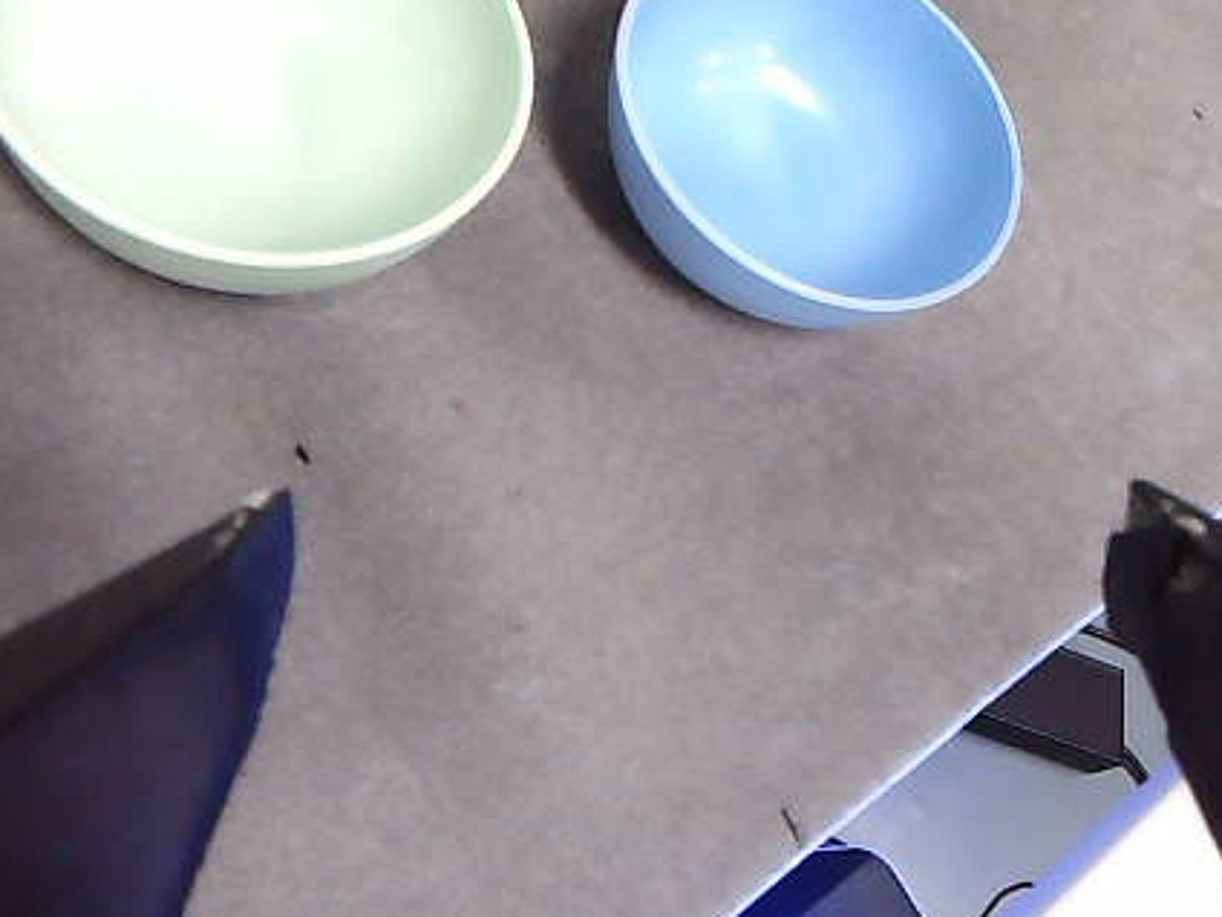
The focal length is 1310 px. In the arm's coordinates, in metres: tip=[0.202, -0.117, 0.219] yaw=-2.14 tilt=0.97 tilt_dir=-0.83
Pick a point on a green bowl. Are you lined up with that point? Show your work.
Green bowl: pixel (246, 56)
Spot straight below the gripper: (389, 860)
Error right in the picture ≈ -0.069 m
Error up in the picture ≈ 0.209 m
Picture right, in the arm's axes = (cos(yaw), sin(yaw)) = (cos(-2.14), sin(-2.14)) = (-0.539, -0.842)
Picture up, in the arm's axes = (-sin(yaw), cos(yaw)) = (0.842, -0.539)
Move = error right × picture right + error up × picture up = -0.069 × (-0.539, -0.842) + 0.209 × (0.842, -0.539) = (0.213, -0.055) m
New position = tip + move = (0.202, -0.117) + (0.213, -0.055) = (0.415, -0.172) m
Length of the move = √(0.213² + (-0.055)²) = 0.220 m
Lined up (within 0.02 m)? 0.220 ≥ 0.02, so no
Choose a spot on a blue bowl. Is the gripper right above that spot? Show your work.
Blue bowl: pixel (811, 128)
Spot straight below the gripper: (389, 860)
Error right in the picture ≈ 0.113 m
Error up in the picture ≈ 0.234 m
Picture right, in the arm's axes = (cos(yaw), sin(yaw)) = (cos(-2.14), sin(-2.14)) = (-0.539, -0.842)
Picture up, in the arm's axes = (-sin(yaw), cos(yaw)) = (0.842, -0.539)
Move = error right × picture right + error up × picture up = 0.113 × (-0.539, -0.842) + 0.234 × (0.842, -0.539) = (0.136, -0.221) m
New position = tip + move = (0.202, -0.117) + (0.136, -0.221) = (0.338, -0.338) m
Length of the move = √(0.136² + (-0.221)²) = 0.259 m
Lined up (within 0.02 m)? 0.259 ≥ 0.02, so no
